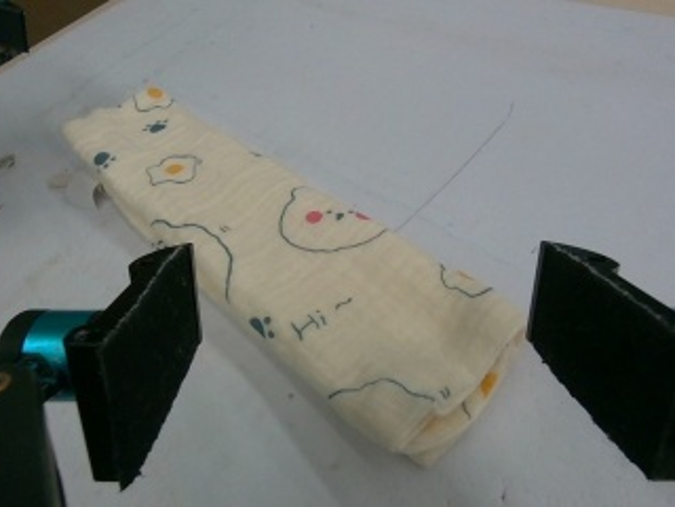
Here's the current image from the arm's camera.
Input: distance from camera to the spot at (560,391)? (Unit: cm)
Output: 16.3 cm.
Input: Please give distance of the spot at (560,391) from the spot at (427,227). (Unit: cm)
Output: 8.9 cm.
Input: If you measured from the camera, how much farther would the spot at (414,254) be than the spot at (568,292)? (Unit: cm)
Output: 9.5 cm.
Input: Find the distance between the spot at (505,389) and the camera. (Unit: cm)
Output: 16.7 cm.
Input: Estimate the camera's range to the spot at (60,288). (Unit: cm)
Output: 24.4 cm.
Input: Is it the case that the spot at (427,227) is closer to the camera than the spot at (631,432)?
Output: No.
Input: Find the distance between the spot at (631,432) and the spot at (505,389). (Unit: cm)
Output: 9.6 cm.
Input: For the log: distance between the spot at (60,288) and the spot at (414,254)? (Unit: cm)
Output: 19.3 cm.
